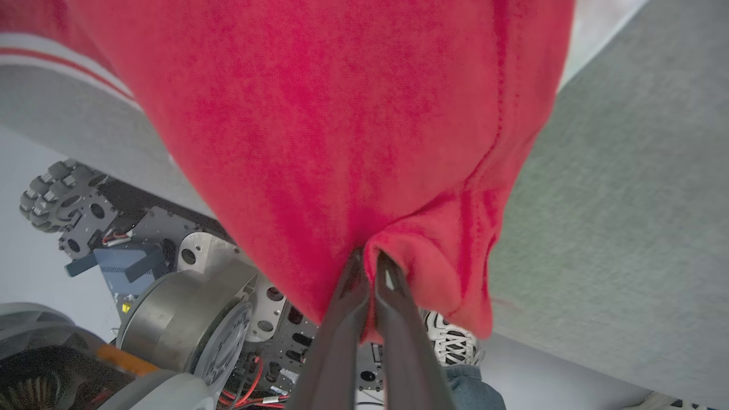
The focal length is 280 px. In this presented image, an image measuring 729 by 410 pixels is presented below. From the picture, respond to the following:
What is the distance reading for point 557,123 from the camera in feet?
0.335

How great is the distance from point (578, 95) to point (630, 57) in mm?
18

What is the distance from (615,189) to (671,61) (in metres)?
0.047

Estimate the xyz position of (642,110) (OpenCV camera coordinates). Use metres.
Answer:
(0.098, -0.033, 0.095)

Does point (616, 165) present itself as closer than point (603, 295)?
Yes

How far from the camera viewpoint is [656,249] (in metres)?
0.117

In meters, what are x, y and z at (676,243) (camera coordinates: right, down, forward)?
(0.134, 0.017, 0.114)

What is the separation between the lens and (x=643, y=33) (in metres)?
0.085

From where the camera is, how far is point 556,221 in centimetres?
12.0

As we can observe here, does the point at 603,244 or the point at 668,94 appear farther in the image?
the point at 603,244

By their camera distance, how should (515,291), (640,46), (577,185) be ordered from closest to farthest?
(640,46) < (577,185) < (515,291)

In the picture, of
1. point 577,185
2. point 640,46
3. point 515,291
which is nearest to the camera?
point 640,46

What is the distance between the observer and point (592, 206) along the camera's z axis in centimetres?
11.4

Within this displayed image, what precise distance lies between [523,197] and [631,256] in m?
0.057

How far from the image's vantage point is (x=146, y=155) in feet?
0.482

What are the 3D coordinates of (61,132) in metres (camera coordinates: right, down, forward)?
(-0.170, -0.041, 0.152)

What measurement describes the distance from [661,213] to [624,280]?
0.036 meters

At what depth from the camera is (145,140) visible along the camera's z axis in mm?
142

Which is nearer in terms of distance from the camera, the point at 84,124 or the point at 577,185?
the point at 577,185

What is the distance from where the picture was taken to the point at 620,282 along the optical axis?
0.128 m

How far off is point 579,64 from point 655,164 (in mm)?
50

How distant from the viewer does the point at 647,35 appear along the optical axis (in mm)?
85

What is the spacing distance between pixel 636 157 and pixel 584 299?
7.2 centimetres
